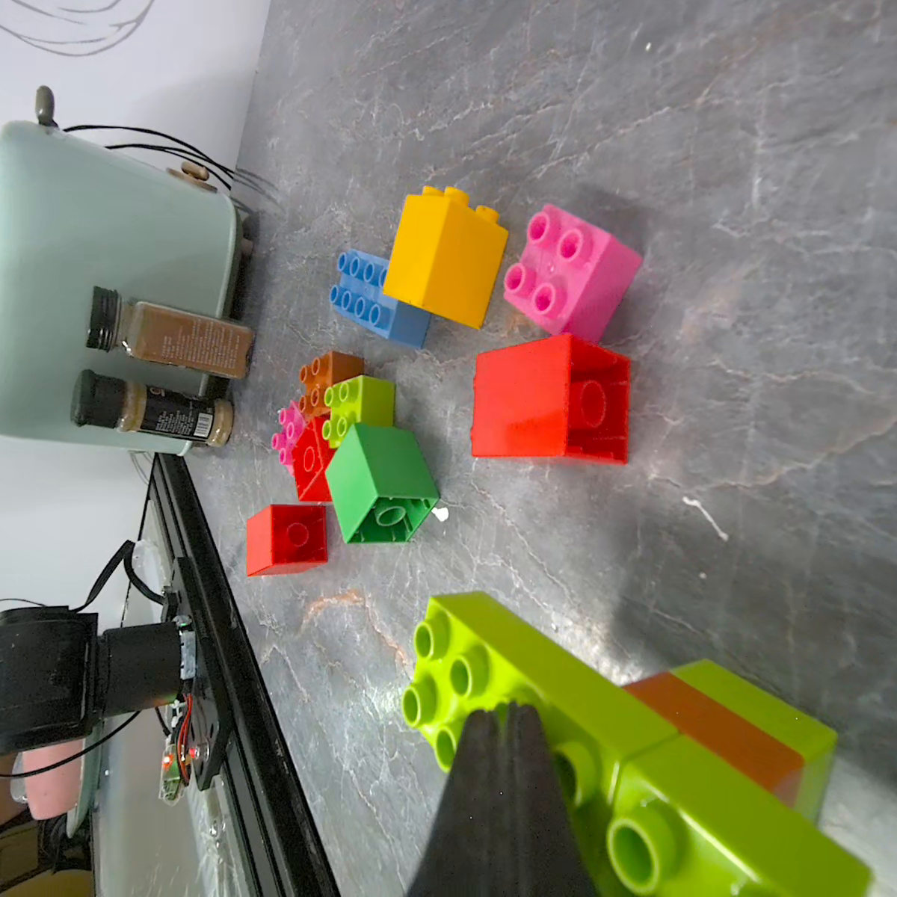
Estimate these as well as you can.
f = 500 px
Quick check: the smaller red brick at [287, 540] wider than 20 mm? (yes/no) yes
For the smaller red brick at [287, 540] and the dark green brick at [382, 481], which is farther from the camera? the smaller red brick
